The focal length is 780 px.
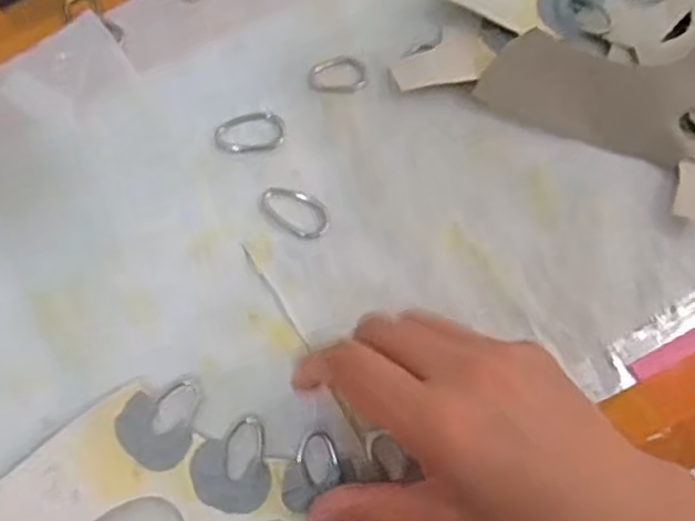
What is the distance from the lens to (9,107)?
14.63 inches

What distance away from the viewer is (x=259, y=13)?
1.341 ft

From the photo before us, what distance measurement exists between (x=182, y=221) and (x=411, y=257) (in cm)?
10.9

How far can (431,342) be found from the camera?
0.300 meters

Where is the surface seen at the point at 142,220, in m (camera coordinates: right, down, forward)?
(-0.097, -0.019, 0.361)

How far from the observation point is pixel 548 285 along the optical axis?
383 millimetres

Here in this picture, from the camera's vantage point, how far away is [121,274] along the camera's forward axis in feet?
1.152

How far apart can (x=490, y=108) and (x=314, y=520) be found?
215 mm

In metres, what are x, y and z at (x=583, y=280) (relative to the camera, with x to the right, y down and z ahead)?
(0.108, 0.010, 0.387)

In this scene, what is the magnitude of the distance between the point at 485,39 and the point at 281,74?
3.99 inches

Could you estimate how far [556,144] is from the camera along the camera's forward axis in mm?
401

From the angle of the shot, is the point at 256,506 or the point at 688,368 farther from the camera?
the point at 688,368

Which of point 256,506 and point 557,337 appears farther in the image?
point 557,337

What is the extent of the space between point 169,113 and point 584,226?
0.206m

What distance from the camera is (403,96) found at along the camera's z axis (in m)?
0.399

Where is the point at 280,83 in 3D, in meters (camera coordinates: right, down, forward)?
(-0.034, -0.088, 0.395)

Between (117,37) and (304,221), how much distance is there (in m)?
0.135

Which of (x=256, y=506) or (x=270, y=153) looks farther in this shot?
(x=270, y=153)

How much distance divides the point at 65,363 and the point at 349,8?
0.230 meters

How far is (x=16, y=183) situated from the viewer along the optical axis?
35.8cm

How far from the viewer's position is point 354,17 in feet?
1.359
